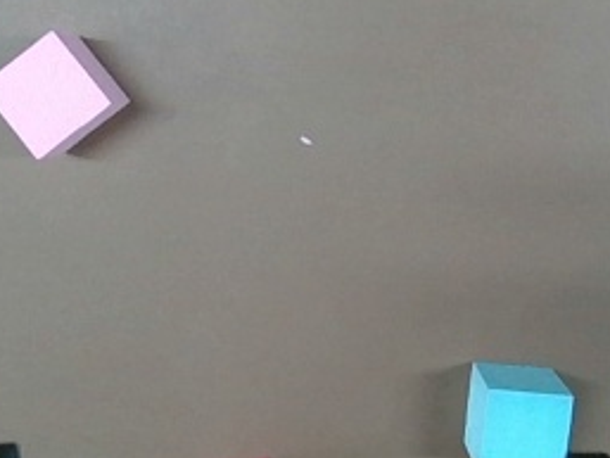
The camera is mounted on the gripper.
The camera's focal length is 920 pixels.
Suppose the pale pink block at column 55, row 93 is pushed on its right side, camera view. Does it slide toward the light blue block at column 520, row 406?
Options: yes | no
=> no
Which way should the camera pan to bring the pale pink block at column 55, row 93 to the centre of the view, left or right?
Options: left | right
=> left
